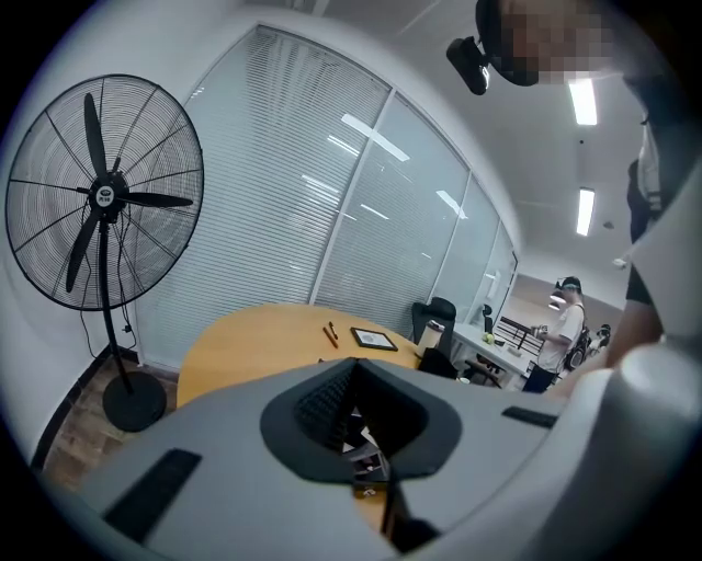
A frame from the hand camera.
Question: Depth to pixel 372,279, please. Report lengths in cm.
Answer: 115.0

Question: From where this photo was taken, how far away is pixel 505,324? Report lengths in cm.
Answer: 261.0

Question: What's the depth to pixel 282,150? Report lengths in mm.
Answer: 693

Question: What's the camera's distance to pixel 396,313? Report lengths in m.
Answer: 1.353

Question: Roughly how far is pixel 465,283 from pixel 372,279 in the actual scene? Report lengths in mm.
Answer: 1316

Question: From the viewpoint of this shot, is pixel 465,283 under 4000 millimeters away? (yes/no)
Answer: yes

